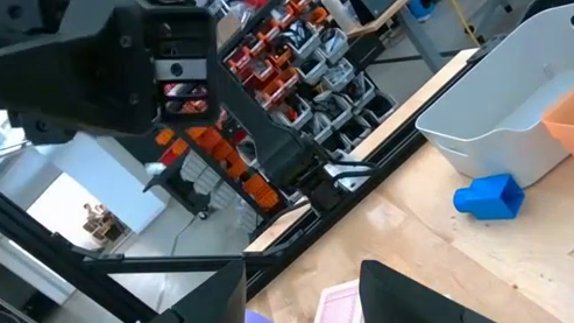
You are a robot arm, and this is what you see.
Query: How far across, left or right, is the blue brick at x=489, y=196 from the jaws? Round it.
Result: right by 21 cm
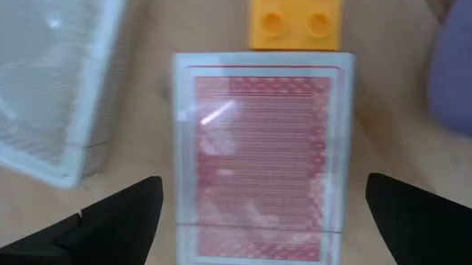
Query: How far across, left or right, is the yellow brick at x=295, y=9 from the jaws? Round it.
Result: right by 1 cm
